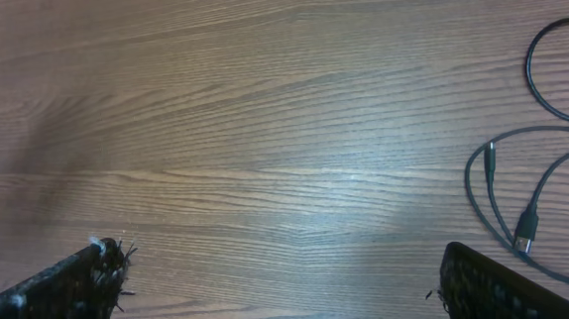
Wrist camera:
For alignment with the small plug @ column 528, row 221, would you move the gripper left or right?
Going by the photo, right.

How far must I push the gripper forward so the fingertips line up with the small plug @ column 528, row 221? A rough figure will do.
Something like 7 inches.

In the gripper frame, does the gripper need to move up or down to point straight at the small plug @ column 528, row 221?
Shift down.

